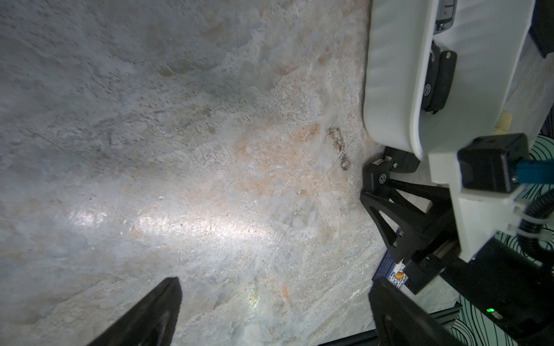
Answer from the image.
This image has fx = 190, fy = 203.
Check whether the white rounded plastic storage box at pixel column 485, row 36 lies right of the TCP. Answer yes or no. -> yes
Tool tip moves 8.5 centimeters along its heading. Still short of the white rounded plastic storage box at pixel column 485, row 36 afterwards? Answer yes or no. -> yes
